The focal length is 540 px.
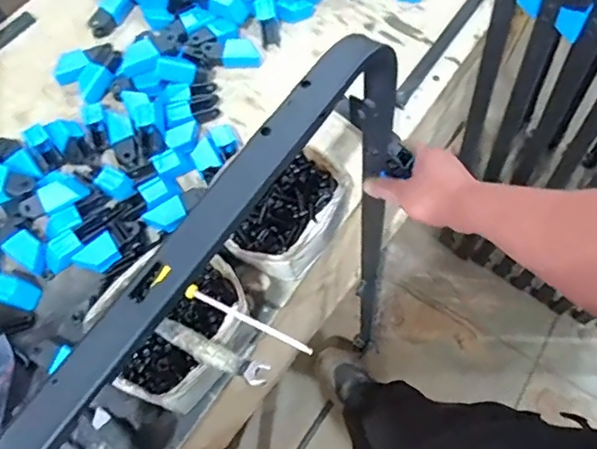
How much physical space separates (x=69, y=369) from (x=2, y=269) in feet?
1.342

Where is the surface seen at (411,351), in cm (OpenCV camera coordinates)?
(28.6, 31.9, 136.7)

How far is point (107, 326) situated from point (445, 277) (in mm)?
1153

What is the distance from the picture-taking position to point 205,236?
0.364 m

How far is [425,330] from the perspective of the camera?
137.5 cm

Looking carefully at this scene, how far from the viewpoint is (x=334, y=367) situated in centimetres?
118.7

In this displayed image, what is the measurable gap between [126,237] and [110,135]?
155 millimetres

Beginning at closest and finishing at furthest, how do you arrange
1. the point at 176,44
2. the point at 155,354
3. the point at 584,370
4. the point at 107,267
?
1. the point at 155,354
2. the point at 107,267
3. the point at 176,44
4. the point at 584,370

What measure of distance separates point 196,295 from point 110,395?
6.07 inches

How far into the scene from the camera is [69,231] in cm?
66.7

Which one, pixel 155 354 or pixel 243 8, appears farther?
pixel 243 8

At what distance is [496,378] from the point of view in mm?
1339

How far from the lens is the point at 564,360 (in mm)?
1310

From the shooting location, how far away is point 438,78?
78.9 cm

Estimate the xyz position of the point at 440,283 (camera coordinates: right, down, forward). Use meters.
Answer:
(0.363, 0.151, 1.385)

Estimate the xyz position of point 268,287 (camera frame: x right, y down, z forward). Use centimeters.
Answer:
(-3.6, 7.7, 66.3)

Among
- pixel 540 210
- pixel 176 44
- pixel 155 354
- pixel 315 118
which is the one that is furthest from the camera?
pixel 176 44

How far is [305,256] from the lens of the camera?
0.615 metres

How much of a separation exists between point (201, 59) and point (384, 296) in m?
0.826

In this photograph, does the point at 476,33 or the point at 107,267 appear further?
the point at 476,33

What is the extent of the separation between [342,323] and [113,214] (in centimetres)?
83.2

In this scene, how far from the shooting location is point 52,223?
68.1cm

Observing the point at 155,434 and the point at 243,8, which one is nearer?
the point at 155,434
